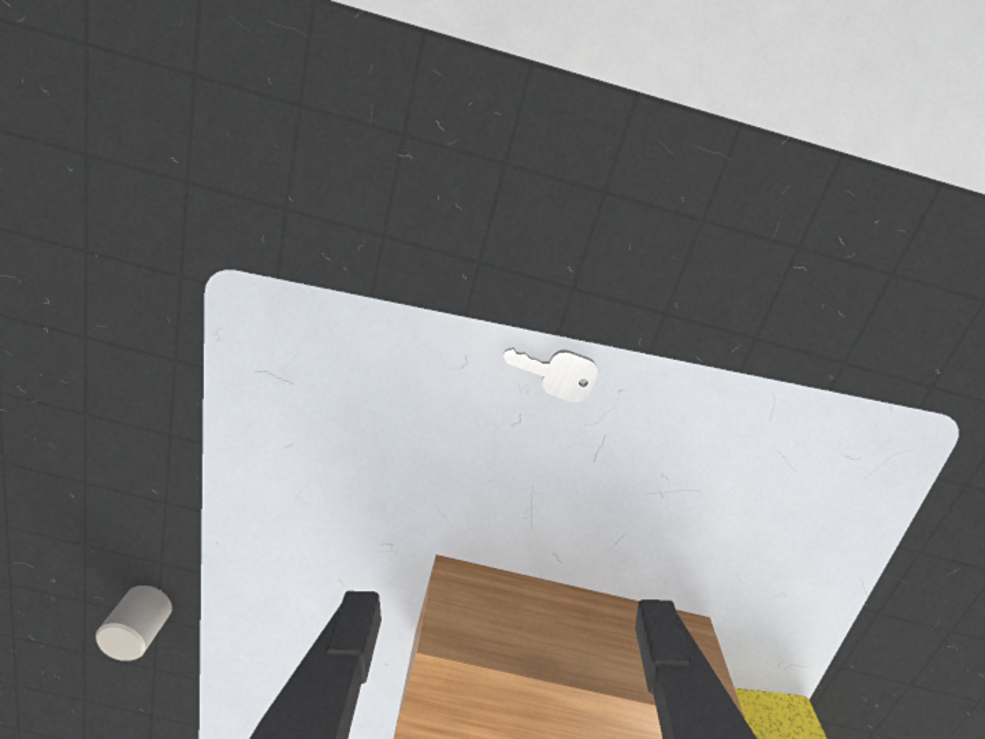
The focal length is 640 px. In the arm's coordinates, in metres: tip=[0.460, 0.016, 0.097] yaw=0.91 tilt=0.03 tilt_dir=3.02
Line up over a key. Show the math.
Key: pixel (558, 372)
Going straight down, the gripper lands at: (516, 367)
Error right in the picture ~ 0.018 m
Error up in the picture ~ 0.000 m
Picture right, in the arm's axes = (cos(yaw), sin(yaw)) = (cos(0.91), sin(0.91)) = (0.614, 0.790)
Picture up, in the arm's axes = (-sin(yaw), cos(yaw)) = (-0.790, 0.614)
Move = error right * picture right + error up * picture up = 0.018 * (0.614, 0.790) + 0.000 * (-0.790, 0.614) = (0.011, 0.014) m
New position = tip + move = (0.460, 0.016) + (0.011, 0.014) = (0.471, 0.030) m
Length of the move = sqrt(0.011**2 + 0.014**2) = 0.018 m
Lined up before moving (within 0.02 m)? 0.018 < 0.02, so yes
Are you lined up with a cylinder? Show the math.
Cylinder: pixel (134, 623)
Going straight down, the gripper lands at: (516, 367)
Error right in the picture ~ -0.189 m
Error up in the picture ~ -0.134 m
Picture right, in the arm's axes = (cos(yaw), sin(yaw)) = (cos(0.91), sin(0.91)) = (0.614, 0.790)
Picture up, in the arm's axes = (-sin(yaw), cos(yaw)) = (-0.790, 0.614)
Move = error right * picture right + error up * picture up = -0.189 * (0.614, 0.790) + (-0.134) * (-0.790, 0.614) = (-0.010, -0.232) m
New position = tip + move = (0.460, 0.016) + (-0.010, -0.232) = (0.450, -0.216) m
Length of the move = sqrt((-0.010)**2 + (-0.232)**2) = 0.232 m
Lined up (within 0.02 m)? 0.232 >= 0.02, so no
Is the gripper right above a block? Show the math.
Block: pixel (531, 660)
Going straight down, the gripper lands at: (516, 367)
Error right in the picture ~ 0.009 m
Error up in the picture ~ -0.116 m
Picture right, in the arm's axes = (cos(yaw), sin(yaw)) = (cos(0.91), sin(0.91)) = (0.614, 0.790)
Picture up, in the arm's axes = (-sin(yaw), cos(yaw)) = (-0.790, 0.614)
Move = error right * picture right + error up * picture up = 0.009 * (0.614, 0.790) + (-0.116) * (-0.790, 0.614) = (0.097, -0.064) m
New position = tip + move = (0.460, 0.016) + (0.097, -0.064) = (0.557, -0.048) m
Length of the move = sqrt(0.097**2 + (-0.064)**2) = 0.116 m
Lined up (within 0.02 m)? 0.116 >= 0.02, so no
